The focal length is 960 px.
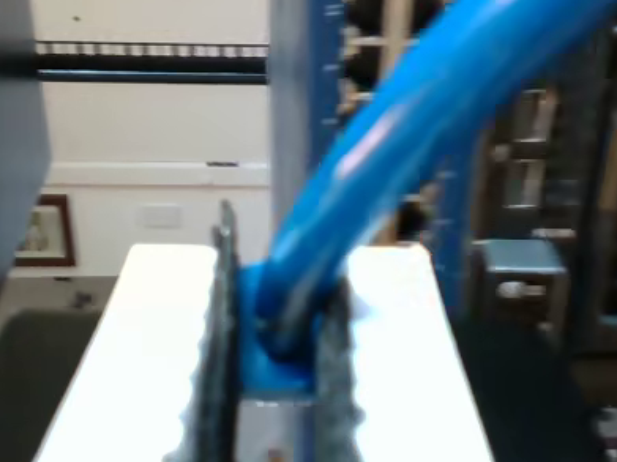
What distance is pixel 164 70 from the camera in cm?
81.9

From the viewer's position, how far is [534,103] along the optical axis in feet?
0.802

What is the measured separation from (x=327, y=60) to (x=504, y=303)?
0.262ft

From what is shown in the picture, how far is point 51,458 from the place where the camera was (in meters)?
0.073

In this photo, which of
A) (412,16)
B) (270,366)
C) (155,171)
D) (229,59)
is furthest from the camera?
(155,171)

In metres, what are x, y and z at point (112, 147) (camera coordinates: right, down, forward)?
(-0.546, -0.233, 2.698)

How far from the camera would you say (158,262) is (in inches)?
4.14

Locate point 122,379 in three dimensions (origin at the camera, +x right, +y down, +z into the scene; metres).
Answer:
(-0.016, 0.013, 0.083)

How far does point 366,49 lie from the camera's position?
245 mm

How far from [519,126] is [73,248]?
2682 mm

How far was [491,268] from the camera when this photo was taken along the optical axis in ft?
0.835

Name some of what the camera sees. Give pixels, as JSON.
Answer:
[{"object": "blue ethernet cable", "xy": [452, 78]}]

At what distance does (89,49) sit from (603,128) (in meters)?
0.630

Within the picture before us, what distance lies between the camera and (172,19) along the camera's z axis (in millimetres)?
2406

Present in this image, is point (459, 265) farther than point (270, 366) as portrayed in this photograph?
Yes

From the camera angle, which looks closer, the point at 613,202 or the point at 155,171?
the point at 613,202

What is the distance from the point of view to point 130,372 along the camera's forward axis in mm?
84

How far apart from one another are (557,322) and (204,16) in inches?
88.18
